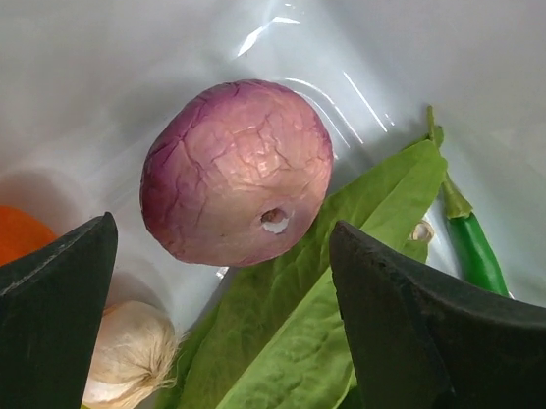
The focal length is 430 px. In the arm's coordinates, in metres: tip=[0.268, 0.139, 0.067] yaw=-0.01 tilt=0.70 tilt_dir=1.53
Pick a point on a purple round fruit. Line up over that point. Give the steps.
Purple round fruit: pixel (240, 169)
Going straight down, the gripper lands at: (220, 231)
Gap right in the picture ≈ 0.006 m
Gap up in the picture ≈ 0.024 m
Picture right, in the arm's axes = (cos(yaw), sin(yaw)) = (cos(-0.01), sin(-0.01)) = (1.000, -0.010)
Picture up, in the arm's axes = (-sin(yaw), cos(yaw)) = (0.010, 1.000)
Move = gap right × picture right + gap up × picture up = 0.006 × (1.000, -0.010) + 0.024 × (0.010, 1.000) = (0.006, 0.024) m
New position = tip + move = (0.268, 0.139) + (0.006, 0.024) = (0.274, 0.163) m
Distance to move = √(0.006² + 0.024²) = 0.025 m
Lined up already (within 0.02 m)? 0.025 ≥ 0.02, so no
